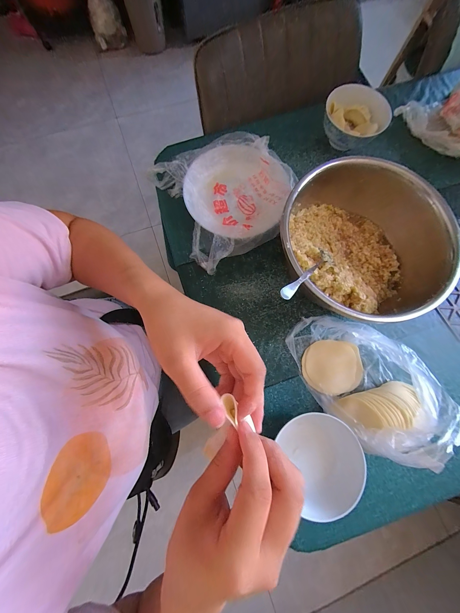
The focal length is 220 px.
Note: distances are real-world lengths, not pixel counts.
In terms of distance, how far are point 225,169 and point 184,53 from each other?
5.684 ft

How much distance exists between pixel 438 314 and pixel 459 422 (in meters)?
0.256

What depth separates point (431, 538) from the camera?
3.004 feet

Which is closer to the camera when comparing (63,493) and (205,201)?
(63,493)

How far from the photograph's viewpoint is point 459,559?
85.8cm

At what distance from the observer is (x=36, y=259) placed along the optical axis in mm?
221

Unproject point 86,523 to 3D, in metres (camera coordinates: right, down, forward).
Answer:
(-0.122, 0.184, 0.190)

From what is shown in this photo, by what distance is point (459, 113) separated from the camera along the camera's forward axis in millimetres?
480

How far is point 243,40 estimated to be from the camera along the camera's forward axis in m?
0.479

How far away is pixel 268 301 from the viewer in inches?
16.08

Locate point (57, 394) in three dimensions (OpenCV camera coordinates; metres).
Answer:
(-0.148, 0.075, 0.192)

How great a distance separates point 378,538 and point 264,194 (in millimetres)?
1463

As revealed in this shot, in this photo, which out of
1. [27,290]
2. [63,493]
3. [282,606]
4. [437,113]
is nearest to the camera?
[63,493]

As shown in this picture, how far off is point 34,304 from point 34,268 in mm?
44

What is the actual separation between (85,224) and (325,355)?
1.286ft

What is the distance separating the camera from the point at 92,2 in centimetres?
133.7

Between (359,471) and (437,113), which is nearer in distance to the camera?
(359,471)

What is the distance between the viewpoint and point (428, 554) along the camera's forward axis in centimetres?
91.6

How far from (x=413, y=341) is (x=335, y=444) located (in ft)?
0.785

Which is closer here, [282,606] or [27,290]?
[27,290]

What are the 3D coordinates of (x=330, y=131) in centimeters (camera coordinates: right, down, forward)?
(19.9, -34.9, 44.6)

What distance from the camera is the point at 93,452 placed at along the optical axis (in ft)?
0.689

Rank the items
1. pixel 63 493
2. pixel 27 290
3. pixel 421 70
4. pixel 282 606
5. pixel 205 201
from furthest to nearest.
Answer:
pixel 282 606, pixel 421 70, pixel 205 201, pixel 27 290, pixel 63 493
